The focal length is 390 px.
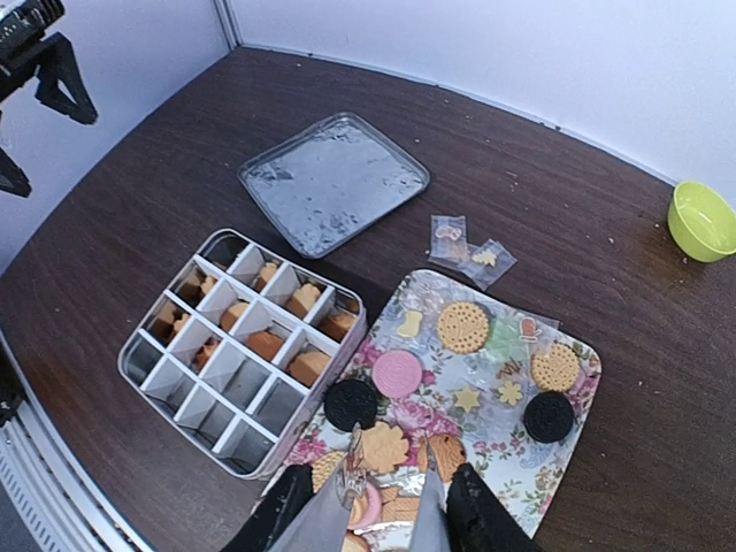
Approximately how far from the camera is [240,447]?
317 millimetres

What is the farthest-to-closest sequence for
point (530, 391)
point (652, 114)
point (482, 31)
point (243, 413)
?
point (482, 31)
point (652, 114)
point (530, 391)
point (243, 413)

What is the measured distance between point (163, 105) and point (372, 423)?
2.199ft

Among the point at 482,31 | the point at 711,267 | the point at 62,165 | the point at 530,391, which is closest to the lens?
the point at 530,391

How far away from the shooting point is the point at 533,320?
1.120 ft

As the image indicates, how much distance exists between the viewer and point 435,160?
480mm

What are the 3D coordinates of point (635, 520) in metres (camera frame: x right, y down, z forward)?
(0.241, 0.228, 0.251)

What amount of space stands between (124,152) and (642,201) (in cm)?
80.6

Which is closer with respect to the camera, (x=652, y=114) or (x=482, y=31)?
(x=652, y=114)

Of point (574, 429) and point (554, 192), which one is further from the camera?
point (554, 192)

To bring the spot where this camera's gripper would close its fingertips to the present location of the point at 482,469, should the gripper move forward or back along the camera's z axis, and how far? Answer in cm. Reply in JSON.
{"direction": "forward", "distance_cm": 20.1}

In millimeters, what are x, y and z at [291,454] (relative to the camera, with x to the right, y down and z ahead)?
(-69, 153, 300)

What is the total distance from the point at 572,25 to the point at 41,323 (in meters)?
0.81

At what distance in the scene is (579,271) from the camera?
38.5cm

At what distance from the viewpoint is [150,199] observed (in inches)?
19.28

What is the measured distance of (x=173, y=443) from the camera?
32.1 cm

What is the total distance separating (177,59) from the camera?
64.2 cm

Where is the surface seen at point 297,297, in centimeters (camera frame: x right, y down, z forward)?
(-7.3, 2.4, 37.0)

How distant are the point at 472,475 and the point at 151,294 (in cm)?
43.4

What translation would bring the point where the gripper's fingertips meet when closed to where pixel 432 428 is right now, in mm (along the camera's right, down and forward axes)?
(50, 80, 223)

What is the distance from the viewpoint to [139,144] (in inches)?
22.15

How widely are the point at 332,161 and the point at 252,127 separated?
0.537 ft

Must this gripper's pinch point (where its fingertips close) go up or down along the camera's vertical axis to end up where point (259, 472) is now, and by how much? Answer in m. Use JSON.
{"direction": "down", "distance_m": 0.098}

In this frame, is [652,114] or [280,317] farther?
[652,114]

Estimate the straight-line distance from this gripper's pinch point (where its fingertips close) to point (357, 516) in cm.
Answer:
22.4

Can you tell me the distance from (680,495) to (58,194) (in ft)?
3.22

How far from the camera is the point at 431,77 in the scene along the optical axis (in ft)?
1.91
